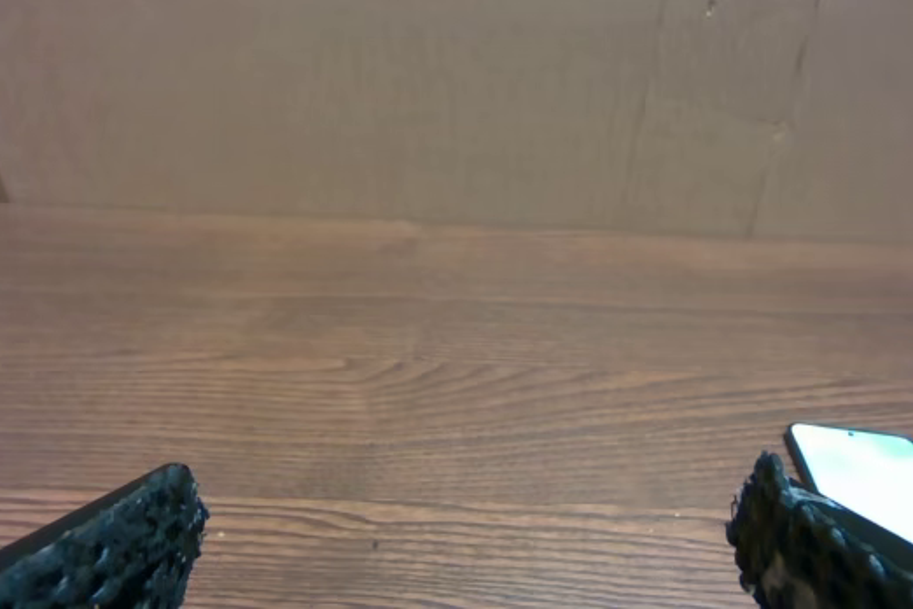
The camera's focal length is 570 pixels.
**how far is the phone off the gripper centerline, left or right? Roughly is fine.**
right: 22 centimetres

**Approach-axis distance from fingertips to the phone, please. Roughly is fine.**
18 centimetres

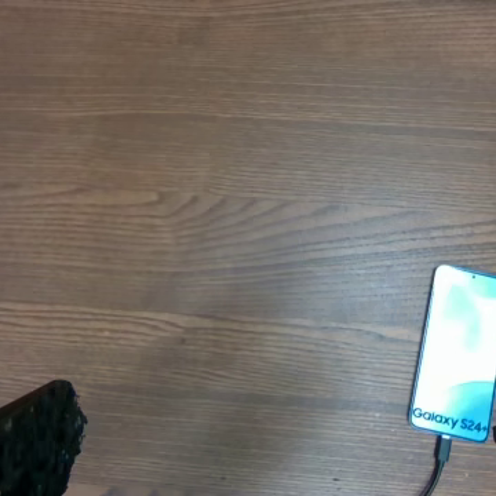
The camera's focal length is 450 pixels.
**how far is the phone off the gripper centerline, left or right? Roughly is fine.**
right: 15 centimetres

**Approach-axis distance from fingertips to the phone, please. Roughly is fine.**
27 centimetres

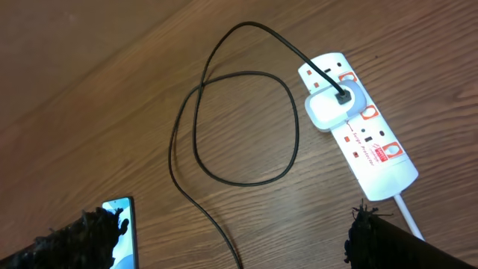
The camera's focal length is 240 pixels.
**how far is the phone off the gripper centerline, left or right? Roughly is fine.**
left: 20 centimetres

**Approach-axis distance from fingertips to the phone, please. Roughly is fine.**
23 centimetres

